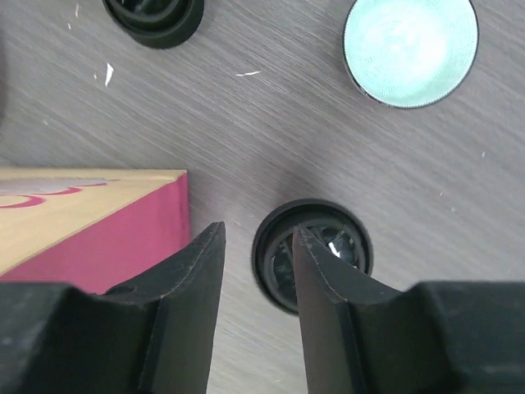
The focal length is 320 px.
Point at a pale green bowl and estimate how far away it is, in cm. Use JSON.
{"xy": [411, 49], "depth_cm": 30.2}
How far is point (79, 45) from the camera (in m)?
0.328
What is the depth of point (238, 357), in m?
0.359
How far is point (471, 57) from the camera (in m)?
0.265
